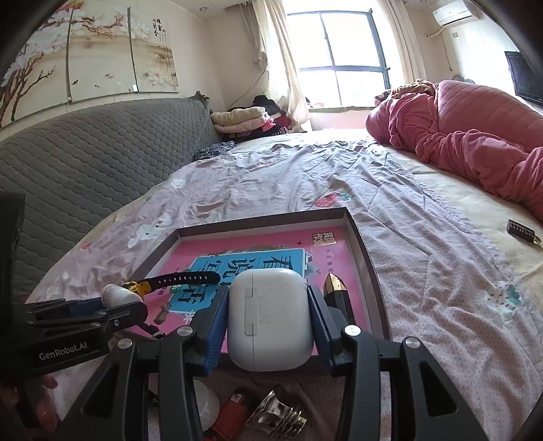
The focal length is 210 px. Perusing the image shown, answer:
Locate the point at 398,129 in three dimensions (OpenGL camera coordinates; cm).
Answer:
(51.8, 43.2, -63.5)

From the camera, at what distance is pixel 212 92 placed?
207.5cm

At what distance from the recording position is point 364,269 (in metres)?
0.195

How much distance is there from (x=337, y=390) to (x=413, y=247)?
20.9cm

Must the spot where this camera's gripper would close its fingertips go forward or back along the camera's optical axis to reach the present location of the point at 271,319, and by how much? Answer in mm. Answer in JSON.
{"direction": "back", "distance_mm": 38}

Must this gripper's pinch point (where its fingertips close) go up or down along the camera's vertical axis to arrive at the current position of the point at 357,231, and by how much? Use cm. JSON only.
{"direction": "up", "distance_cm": 4.4}

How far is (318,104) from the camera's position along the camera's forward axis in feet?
9.076

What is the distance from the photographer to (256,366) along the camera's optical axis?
81mm

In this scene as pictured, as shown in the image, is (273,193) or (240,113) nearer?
(273,193)

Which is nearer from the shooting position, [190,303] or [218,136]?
[190,303]

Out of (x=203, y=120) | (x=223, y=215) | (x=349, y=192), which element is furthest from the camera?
(x=203, y=120)

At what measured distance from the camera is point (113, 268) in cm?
33.4

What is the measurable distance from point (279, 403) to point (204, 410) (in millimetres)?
56

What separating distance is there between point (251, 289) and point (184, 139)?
1474 mm

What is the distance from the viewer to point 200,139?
1.439 m

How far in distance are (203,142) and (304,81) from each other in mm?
2332

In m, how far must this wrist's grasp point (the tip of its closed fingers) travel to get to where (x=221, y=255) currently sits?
0.187

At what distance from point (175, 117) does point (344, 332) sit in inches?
62.63

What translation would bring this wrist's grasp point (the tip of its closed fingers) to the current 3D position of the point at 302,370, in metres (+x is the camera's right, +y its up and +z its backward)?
(0.024, -0.062, -0.001)

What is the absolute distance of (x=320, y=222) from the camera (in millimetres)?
309

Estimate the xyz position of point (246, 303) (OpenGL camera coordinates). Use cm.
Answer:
(-1.1, -3.2, -9.9)

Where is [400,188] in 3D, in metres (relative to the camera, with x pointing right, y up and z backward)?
(0.290, 0.107, -0.384)

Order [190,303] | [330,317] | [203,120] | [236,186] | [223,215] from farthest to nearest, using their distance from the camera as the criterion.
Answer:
[203,120] → [236,186] → [223,215] → [190,303] → [330,317]

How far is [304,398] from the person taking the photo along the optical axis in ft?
0.391

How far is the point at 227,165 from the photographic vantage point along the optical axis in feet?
2.606

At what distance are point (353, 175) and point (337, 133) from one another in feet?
2.756

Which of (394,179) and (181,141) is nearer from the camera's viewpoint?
(394,179)
